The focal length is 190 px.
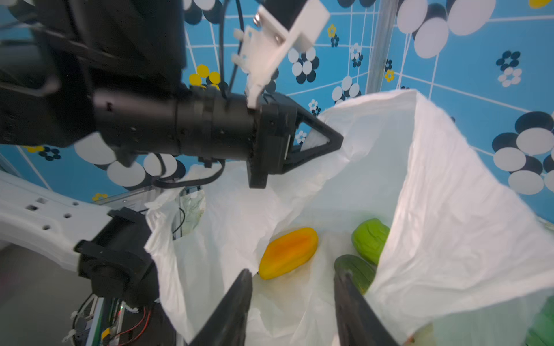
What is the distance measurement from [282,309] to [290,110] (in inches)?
12.01

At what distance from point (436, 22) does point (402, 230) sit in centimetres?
66.5

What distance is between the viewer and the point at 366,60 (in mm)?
683

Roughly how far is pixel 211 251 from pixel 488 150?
671mm

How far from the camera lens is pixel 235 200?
242mm

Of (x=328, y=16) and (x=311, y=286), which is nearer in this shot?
(x=328, y=16)

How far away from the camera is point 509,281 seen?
3.73 inches

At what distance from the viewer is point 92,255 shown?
0.221 metres

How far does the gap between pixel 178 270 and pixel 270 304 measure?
18.4cm

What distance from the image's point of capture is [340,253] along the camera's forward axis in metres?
0.380

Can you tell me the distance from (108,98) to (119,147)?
0.033m

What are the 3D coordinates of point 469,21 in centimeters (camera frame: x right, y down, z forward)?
(42.6, -33.3, 46.6)

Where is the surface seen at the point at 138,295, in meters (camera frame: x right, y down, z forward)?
(-0.211, 0.163, 0.264)

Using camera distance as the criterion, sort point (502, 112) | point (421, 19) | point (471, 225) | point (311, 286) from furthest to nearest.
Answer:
point (421, 19) > point (502, 112) > point (311, 286) > point (471, 225)

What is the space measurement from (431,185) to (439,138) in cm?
2.9

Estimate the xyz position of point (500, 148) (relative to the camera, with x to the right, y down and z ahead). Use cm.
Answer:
(51.3, -4.5, 47.7)

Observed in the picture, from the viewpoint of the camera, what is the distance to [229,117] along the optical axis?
0.491ft

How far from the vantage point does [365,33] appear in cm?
63.2

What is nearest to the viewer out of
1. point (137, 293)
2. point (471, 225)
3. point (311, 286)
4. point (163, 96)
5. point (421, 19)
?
point (471, 225)

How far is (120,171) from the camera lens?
0.502m

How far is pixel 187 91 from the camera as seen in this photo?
0.145 meters

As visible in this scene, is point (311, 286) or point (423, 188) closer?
point (423, 188)

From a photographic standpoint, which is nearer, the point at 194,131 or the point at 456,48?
the point at 194,131
